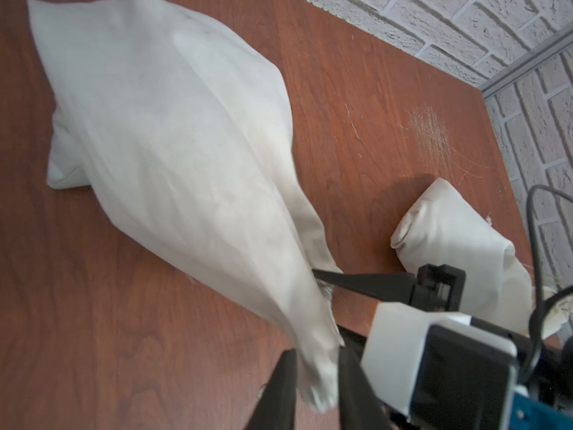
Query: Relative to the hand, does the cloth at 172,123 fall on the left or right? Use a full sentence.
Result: From the hand's current position, the cloth at 172,123 is to the left.
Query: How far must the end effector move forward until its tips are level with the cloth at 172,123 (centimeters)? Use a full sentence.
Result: Along the gripper's pointing direction, the cloth at 172,123 lies ahead of the fingertips by 6.2cm.
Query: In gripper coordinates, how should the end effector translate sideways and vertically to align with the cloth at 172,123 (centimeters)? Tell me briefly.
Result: Shift 7.0cm left and 7.3cm up.
